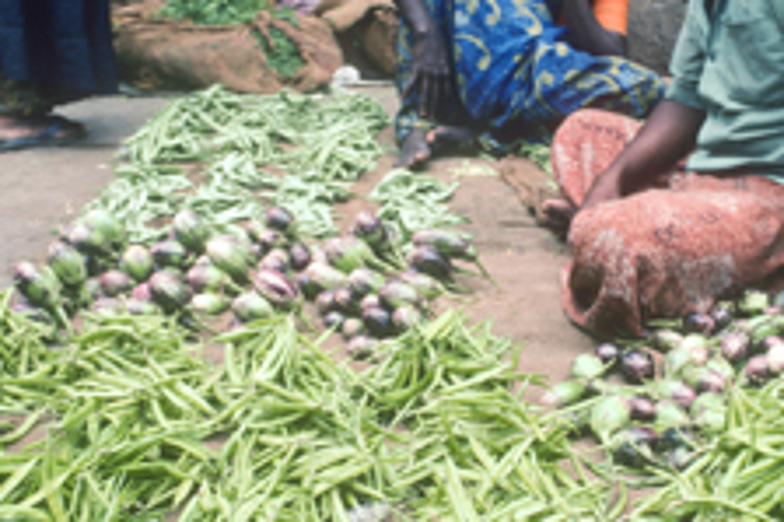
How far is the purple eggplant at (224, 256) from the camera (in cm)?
278.7
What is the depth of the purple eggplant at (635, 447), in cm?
207.0
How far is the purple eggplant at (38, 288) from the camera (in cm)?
253.5
